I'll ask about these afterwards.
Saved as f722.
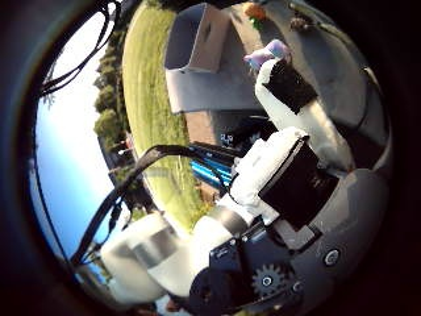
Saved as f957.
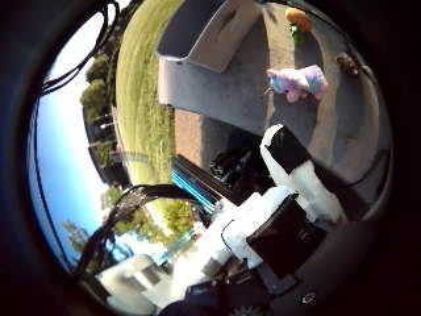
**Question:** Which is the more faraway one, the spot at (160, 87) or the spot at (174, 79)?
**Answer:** spot at (160, 87)

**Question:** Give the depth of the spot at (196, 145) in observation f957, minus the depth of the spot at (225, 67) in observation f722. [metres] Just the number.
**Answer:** 1.014

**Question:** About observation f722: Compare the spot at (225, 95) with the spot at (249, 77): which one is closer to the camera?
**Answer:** spot at (249, 77)

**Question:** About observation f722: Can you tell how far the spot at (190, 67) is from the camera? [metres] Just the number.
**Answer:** 0.305

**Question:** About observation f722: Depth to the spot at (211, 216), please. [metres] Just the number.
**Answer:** 0.200

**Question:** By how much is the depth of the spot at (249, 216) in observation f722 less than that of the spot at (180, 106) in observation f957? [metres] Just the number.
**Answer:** 0.316

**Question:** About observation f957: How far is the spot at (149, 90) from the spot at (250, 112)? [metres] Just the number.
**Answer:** 2.315

